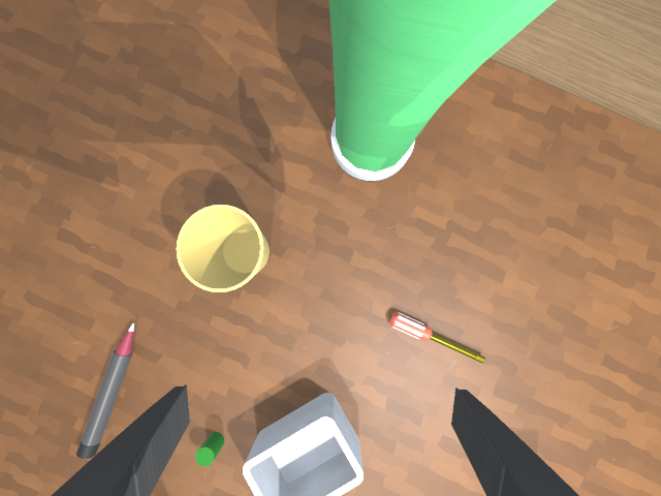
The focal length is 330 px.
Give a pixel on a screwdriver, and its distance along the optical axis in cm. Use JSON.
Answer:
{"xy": [427, 334], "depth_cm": 34.4}

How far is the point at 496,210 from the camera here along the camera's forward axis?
36.5 centimetres

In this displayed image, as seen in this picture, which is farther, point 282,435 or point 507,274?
point 507,274

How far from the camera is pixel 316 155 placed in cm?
37.2

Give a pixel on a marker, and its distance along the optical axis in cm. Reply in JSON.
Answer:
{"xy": [106, 397], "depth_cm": 34.6}

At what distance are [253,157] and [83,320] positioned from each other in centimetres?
26.1

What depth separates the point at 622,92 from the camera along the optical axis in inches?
42.53

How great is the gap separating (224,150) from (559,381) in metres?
0.44

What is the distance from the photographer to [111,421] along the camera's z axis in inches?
14.25

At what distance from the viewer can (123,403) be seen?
0.36 m

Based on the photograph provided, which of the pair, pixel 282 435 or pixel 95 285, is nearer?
pixel 282 435

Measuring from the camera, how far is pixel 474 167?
0.37m

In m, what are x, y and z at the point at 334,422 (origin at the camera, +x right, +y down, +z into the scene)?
(0.003, 0.158, 0.302)

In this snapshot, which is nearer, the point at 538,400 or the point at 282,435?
the point at 282,435

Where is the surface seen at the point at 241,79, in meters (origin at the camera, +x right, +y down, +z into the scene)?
(-0.101, -0.192, 0.377)

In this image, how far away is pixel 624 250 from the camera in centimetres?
36.0

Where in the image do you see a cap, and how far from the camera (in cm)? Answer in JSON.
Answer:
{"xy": [210, 448], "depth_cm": 32.9}

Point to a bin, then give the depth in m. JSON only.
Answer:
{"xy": [308, 456], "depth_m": 0.353}

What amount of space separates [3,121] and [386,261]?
46.4cm

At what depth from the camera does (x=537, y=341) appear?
35.7cm

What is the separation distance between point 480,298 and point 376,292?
11.3cm

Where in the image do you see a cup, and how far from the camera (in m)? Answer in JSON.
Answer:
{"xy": [221, 248], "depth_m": 0.360}
